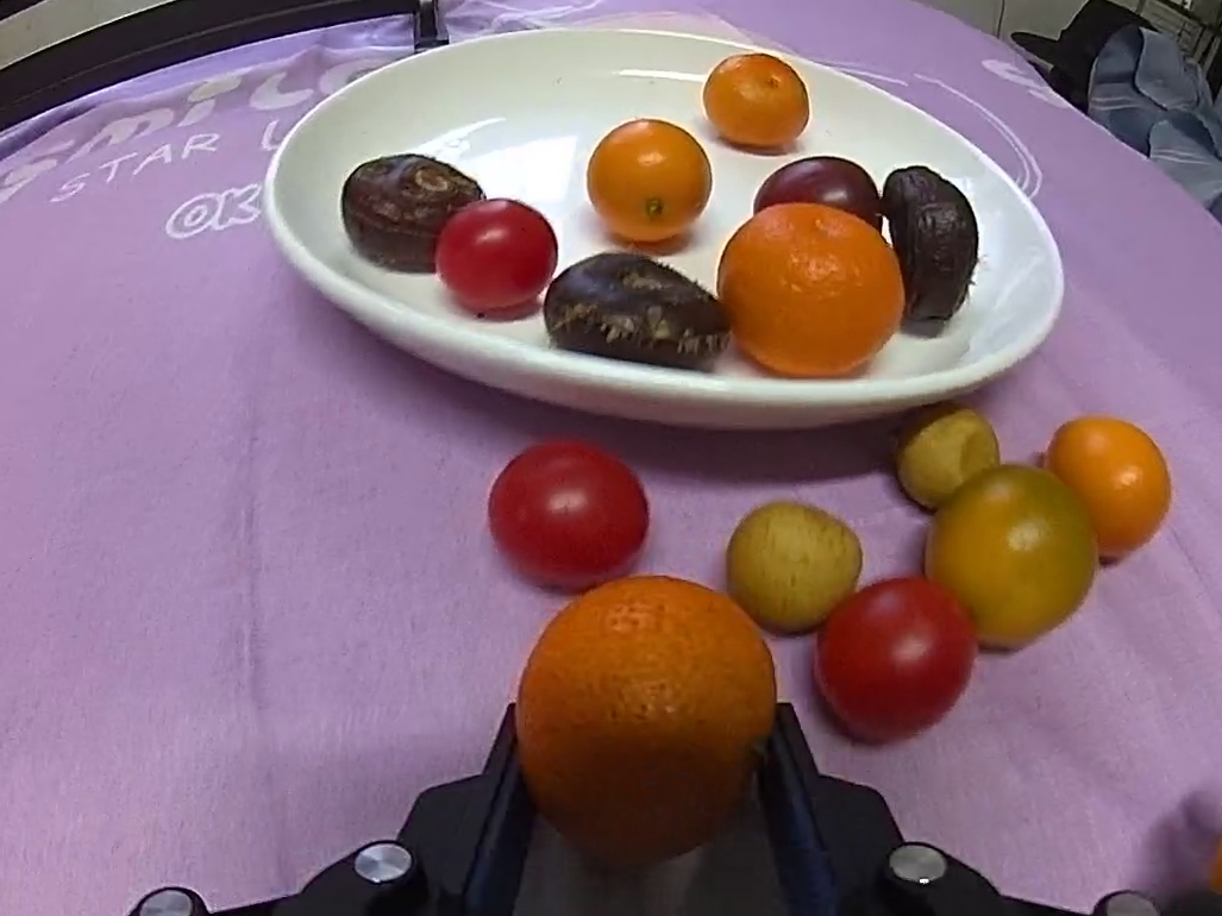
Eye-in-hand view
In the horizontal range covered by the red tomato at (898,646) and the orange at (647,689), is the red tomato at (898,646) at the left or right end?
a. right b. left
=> a
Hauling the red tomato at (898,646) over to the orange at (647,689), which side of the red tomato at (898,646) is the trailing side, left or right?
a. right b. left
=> a
